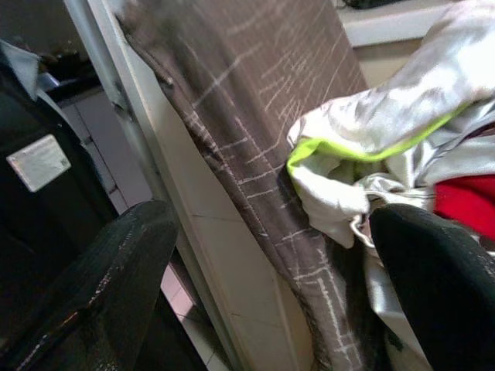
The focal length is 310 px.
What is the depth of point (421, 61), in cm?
27.7
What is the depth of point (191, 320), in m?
0.94
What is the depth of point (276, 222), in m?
0.26
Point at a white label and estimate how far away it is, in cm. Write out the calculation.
Position in the image: (40, 161)
Endpoints: (18, 176), (61, 149)
Size in the image = √((61 − 18)² + (176 − 149)²) = 51 px
Physical size ≈ 5.8 cm
Distance from the camera = focal length × physical size / size in the image = 310 × 5.8 / 51 = 35.3 cm
